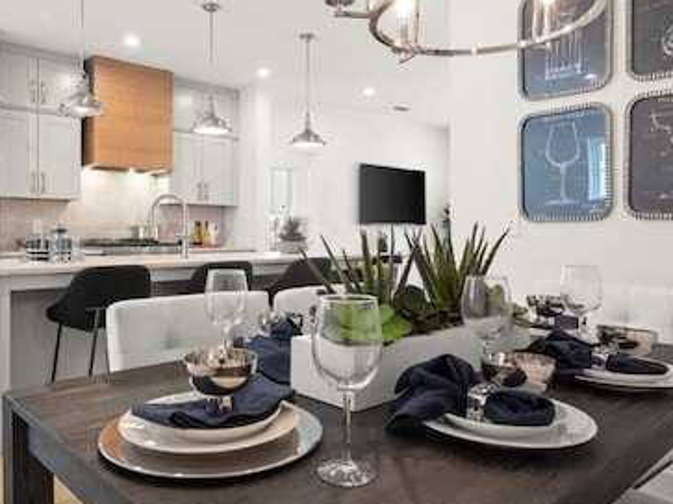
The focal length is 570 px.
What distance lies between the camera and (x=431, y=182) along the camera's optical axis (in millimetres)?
8546

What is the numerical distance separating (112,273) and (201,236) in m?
3.40

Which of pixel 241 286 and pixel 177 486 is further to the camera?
pixel 241 286

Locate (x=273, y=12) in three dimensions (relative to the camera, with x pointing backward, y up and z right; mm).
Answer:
(-4045, 1733, -463)

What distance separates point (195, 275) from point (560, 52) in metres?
2.01

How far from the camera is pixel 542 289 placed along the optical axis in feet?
6.99

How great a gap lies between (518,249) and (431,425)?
2014 millimetres

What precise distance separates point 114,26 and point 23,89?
110 centimetres

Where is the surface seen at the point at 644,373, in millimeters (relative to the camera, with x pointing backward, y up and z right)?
(-1212, -241, 611)

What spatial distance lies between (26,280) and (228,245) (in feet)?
12.4

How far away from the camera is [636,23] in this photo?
235 cm

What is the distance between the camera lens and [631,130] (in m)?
2.38

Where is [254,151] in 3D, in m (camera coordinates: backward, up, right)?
(-6.02, 1.08, -0.88)

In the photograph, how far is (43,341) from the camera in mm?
2965

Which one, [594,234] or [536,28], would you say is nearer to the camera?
[536,28]

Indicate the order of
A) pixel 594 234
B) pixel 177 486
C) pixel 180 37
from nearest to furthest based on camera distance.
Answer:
1. pixel 177 486
2. pixel 594 234
3. pixel 180 37

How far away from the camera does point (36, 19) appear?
399cm

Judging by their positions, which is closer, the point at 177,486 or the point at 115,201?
the point at 177,486

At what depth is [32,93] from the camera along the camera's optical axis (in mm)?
4663

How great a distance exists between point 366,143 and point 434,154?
155 centimetres

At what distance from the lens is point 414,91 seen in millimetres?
6499

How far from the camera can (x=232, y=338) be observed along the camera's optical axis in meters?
1.49

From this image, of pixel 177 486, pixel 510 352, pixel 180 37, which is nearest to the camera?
pixel 177 486
